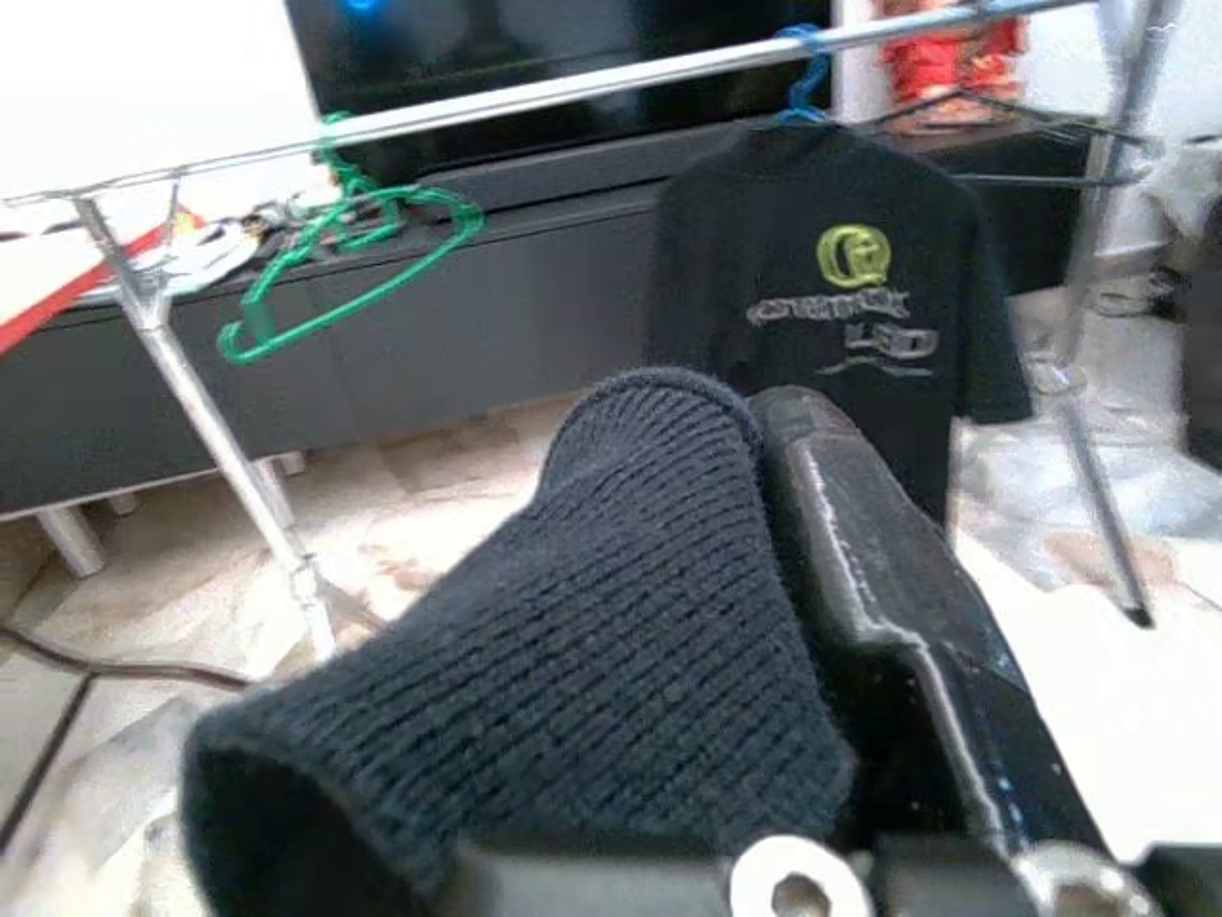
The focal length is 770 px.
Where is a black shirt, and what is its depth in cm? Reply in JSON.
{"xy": [825, 262], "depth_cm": 80.7}
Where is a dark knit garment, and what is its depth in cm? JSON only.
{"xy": [604, 673], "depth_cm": 6.8}
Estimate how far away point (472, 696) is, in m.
0.069
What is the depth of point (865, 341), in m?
0.826
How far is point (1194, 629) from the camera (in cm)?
122.5
